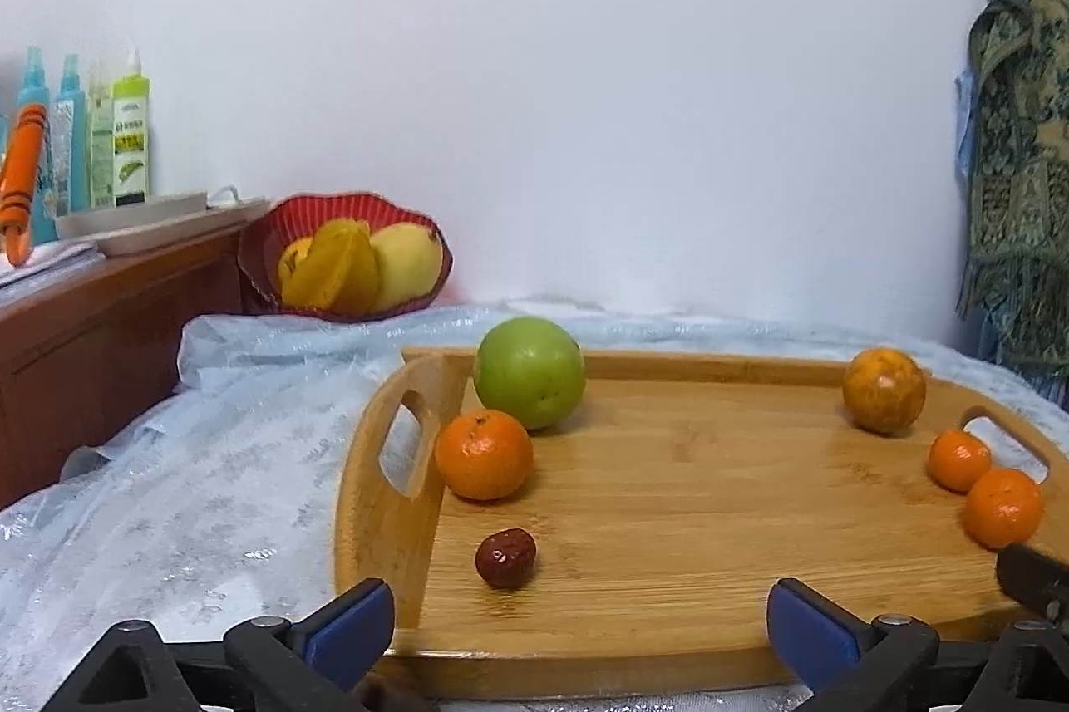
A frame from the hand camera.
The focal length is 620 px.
- Is the arm less likely to bump nearby things while moving the mandarin at (483, 455) than while moving the red date?
- no
- If you wanted to hide one of these under the other, which would go on top, the mandarin at (483, 455) or the red date?
- the mandarin
